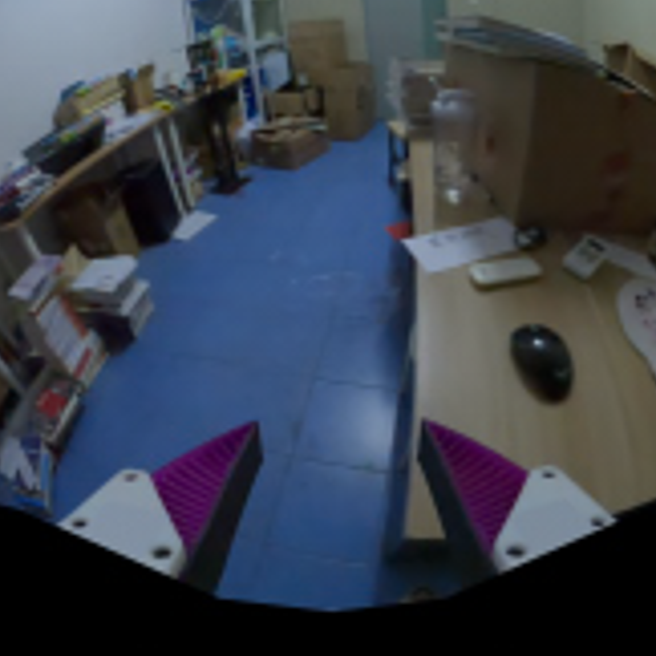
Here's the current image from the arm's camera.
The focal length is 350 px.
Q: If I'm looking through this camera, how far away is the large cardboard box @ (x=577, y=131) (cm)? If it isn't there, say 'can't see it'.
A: Around 40cm.
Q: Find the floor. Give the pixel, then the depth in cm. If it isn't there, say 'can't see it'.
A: (x=265, y=325), 146cm
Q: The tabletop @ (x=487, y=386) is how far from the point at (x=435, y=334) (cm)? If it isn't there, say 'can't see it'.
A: Around 10cm.
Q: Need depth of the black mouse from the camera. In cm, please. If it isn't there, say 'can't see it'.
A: Around 34cm.
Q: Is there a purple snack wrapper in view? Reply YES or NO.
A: NO.
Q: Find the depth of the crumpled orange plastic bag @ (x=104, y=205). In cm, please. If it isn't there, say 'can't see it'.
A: can't see it
